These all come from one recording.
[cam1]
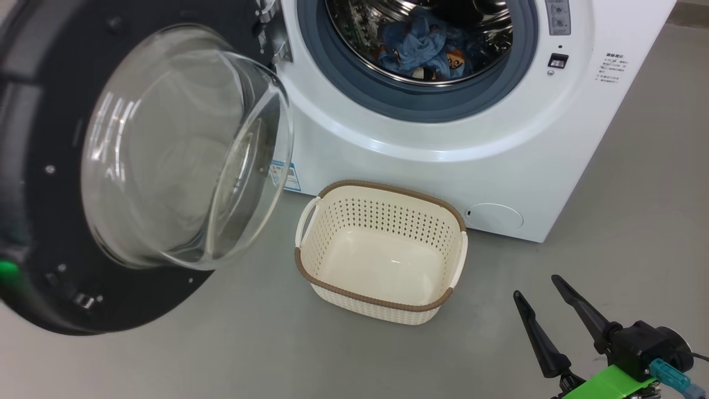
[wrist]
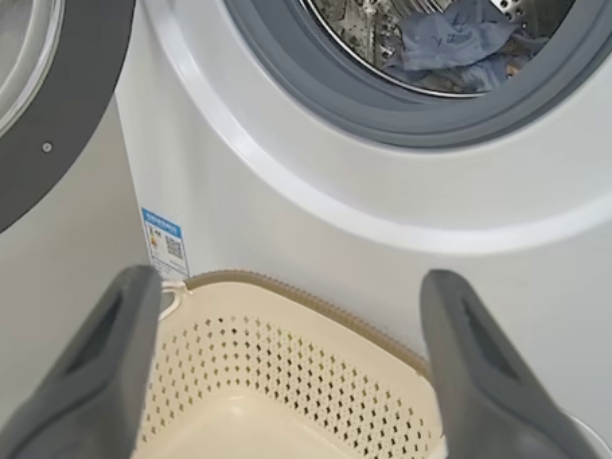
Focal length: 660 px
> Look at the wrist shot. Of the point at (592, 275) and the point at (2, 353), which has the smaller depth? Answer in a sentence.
That would be the point at (592, 275).
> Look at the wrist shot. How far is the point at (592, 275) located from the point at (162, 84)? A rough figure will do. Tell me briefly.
Somewhere around 39 cm.
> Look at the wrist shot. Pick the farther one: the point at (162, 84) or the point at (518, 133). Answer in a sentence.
The more distant is the point at (162, 84).
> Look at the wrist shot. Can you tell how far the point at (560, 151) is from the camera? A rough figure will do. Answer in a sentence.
That's 41 cm.
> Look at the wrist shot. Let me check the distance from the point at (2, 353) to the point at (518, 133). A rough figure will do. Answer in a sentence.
It's about 57 cm.
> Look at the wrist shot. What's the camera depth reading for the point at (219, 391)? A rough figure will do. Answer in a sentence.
Its depth is about 66 cm.
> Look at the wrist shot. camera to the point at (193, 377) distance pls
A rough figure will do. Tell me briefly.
64 cm, roughly.
